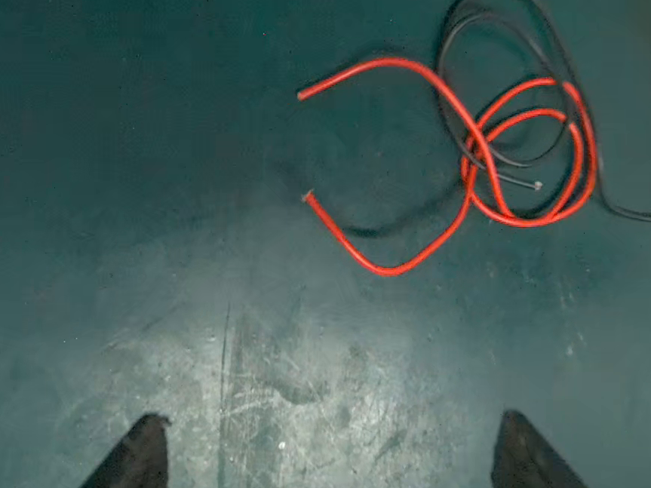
Need the farther of the spot at pixel (504, 176) and the spot at pixel (70, 213) from the camera. The spot at pixel (504, 176).
Need the farther of the spot at pixel (649, 89) and the spot at pixel (193, 85) from the camera. The spot at pixel (649, 89).
Need the farther of the spot at pixel (530, 176) and the spot at pixel (84, 104) from the camera. The spot at pixel (530, 176).
Depth of the spot at pixel (296, 219) from the viewer? Roughly is fine. 22cm.
